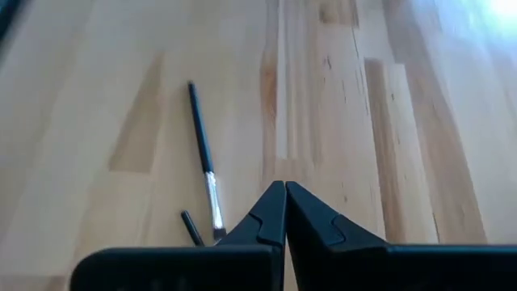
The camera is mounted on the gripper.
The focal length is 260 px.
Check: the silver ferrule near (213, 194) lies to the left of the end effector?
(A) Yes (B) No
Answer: A
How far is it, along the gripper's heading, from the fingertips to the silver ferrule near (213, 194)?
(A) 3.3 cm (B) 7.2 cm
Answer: B
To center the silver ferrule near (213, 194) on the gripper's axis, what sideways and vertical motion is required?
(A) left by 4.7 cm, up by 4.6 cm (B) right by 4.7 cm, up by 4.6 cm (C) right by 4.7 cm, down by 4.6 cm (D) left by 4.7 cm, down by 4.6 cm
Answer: D
